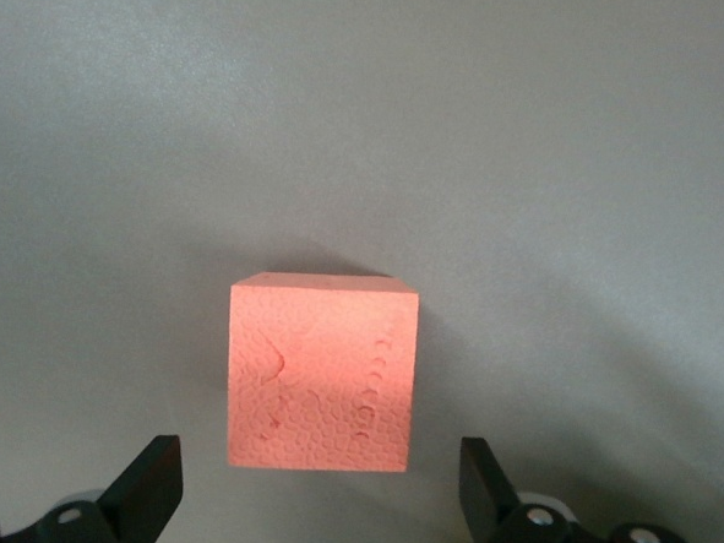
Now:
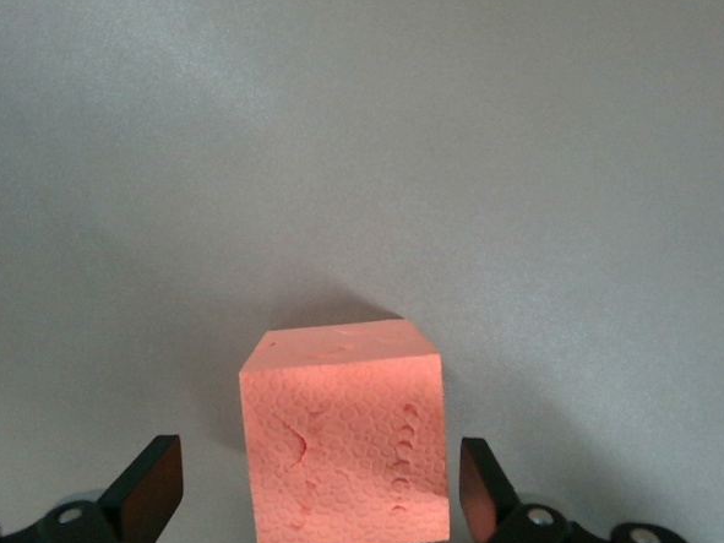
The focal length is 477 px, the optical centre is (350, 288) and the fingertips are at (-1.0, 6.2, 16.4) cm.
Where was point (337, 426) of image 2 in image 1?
[315, 349]
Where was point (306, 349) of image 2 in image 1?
[296, 281]
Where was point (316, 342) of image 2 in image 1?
[305, 279]
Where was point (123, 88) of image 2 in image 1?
[102, 77]
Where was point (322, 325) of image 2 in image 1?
[312, 273]
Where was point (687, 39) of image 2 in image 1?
out of view
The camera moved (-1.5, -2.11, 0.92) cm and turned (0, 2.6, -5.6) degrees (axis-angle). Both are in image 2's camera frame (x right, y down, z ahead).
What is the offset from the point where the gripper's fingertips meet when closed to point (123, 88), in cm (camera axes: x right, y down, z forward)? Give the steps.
Match in image 1: (102, 77)
Lens distortion: small
With the camera's turn undone = (102, 77) rotated by (0, -2.6, 5.6) degrees = (96, 47)
Disparity in y = 47 - 88 = -41 px
Pixels from centre = 47 - 288 = -241 px
Depth = (focal length × move down - pixels from centre × move ahead) / disparity = (477 × (-2.11) - (-241) × 0.92) / (-41) = (-1006.47 - (-221.72)) / (-41) = -784.75 / (-41) = 19.1 cm
Right of the camera ≈ -9.3 cm
Down from the camera ≈ -8.1 cm
Offset = (right, down, depth) - fingertips = (-9.3, -8.1, 19.1) - (-1.0, 6.2, 16.4) = (-8.3, -14.3, 2.7) cm
Between the fingers? no
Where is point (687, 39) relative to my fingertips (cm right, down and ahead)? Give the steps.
Match in image 1: out of view, so can't triangulate
Depth by eye ≈ 19.1 cm
Right of the camera ≈ 13.7 cm
Down from the camera ≈ -10.1 cm
Offset = (right, down, depth) - fingertips = (13.7, -10.1, 19.1) - (-1.0, 6.2, 16.4) = (14.7, -16.3, 2.7) cm
Between the fingers? no
